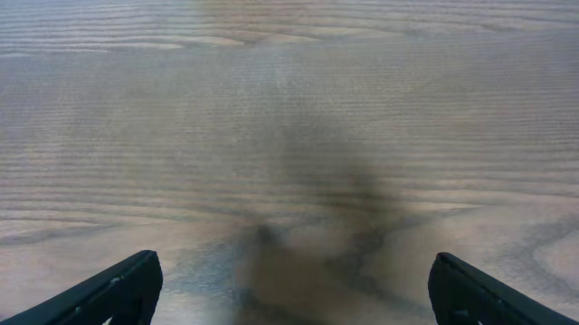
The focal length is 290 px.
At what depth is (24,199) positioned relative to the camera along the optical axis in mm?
215

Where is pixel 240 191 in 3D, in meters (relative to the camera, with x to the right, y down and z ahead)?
(-0.037, 0.021, 0.214)

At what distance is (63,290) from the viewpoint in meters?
0.185

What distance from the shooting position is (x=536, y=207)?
202 mm

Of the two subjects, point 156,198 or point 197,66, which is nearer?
point 156,198

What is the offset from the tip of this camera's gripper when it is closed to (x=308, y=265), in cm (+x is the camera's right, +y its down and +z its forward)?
(1.1, 3.2, 9.2)

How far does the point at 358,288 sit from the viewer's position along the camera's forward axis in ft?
0.591

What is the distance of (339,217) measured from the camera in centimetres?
20.3

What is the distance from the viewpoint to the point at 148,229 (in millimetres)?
202

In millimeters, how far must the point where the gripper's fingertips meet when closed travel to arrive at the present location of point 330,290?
99

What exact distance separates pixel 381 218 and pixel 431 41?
194 mm

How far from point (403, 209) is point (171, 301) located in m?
0.163

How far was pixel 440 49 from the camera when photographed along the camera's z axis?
0.914 feet

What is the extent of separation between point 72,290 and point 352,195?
17.1 centimetres

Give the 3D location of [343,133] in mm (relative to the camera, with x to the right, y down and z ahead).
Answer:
(41, -24, 236)

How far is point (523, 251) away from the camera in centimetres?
18.8

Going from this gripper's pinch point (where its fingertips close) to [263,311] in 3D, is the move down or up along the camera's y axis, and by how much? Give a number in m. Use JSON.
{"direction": "down", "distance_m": 0.056}

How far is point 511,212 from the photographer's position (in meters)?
0.200

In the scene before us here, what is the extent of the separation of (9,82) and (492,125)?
430mm

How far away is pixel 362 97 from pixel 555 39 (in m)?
0.206

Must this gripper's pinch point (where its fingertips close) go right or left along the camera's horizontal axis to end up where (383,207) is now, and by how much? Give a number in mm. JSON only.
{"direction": "right", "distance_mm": 65}

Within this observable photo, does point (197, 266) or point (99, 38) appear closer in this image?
point (197, 266)

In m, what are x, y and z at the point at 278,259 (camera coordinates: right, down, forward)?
(-0.009, 0.062, 0.190)

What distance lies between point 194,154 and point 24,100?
0.174 meters

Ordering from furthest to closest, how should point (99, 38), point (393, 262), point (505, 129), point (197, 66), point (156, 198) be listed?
point (99, 38) > point (197, 66) > point (505, 129) > point (156, 198) > point (393, 262)

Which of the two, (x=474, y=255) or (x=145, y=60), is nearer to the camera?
(x=474, y=255)

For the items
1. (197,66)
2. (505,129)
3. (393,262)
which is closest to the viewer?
(393,262)
